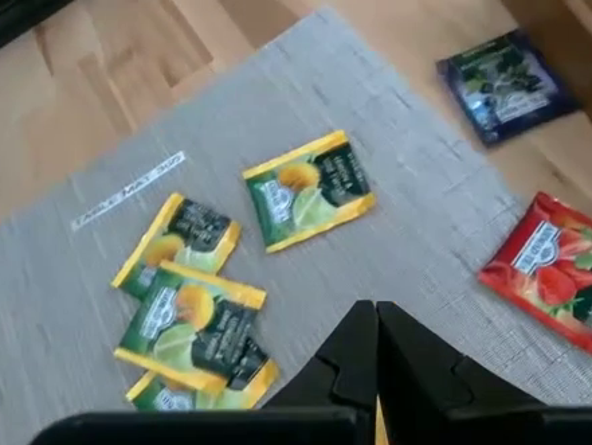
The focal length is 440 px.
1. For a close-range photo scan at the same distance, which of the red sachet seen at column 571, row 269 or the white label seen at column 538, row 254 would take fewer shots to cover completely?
the white label
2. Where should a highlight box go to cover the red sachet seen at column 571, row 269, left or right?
right
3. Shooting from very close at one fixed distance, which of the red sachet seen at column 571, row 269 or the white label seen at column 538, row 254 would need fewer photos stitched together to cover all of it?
the white label
